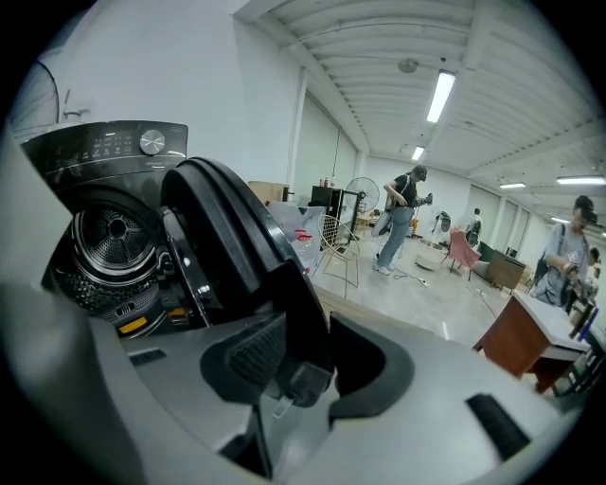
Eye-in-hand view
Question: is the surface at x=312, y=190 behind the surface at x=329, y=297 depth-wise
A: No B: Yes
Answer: B

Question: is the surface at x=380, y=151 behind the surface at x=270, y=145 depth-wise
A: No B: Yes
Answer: B

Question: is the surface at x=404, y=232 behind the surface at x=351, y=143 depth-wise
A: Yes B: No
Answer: B

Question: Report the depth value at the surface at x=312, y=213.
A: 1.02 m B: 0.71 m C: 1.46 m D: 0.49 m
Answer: C

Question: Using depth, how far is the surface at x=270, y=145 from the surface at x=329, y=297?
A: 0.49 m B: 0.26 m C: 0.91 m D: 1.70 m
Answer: D

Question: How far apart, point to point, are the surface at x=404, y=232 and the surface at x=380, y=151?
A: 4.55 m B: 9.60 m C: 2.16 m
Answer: A

